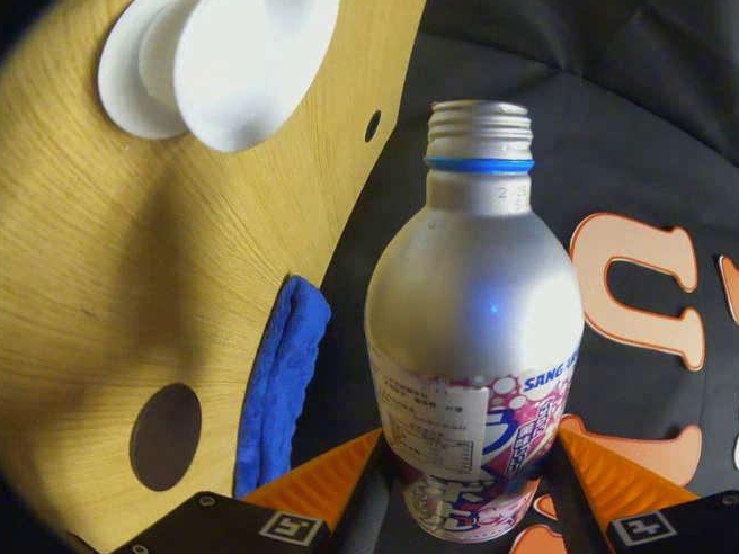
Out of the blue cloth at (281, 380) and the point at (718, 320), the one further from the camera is the point at (718, 320).
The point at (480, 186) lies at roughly 8 centimeters from the camera.
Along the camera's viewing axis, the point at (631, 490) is 7 centimeters out.
